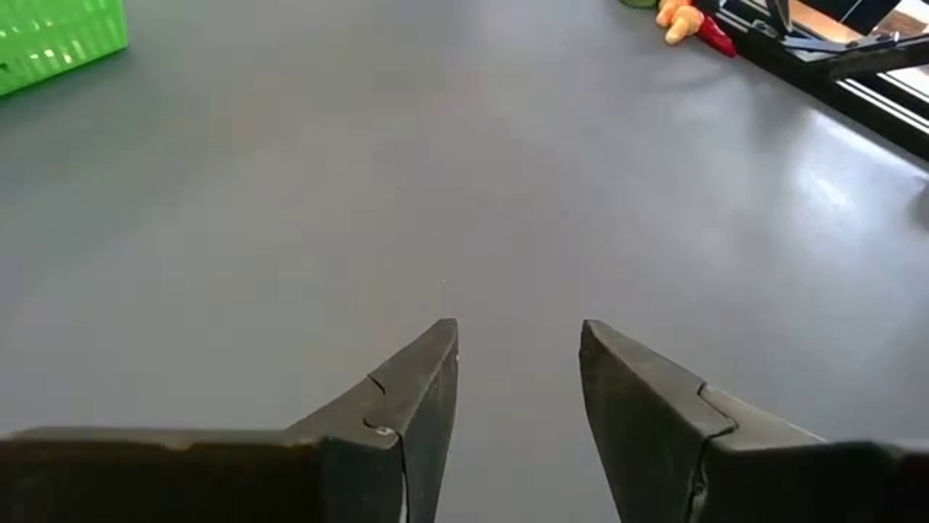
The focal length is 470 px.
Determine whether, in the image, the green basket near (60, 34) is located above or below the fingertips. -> above
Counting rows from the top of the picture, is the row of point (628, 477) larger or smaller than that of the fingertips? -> larger
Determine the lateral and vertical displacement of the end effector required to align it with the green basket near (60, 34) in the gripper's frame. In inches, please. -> left 9.0, up 3.4
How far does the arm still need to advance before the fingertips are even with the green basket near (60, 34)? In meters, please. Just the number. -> 0.178
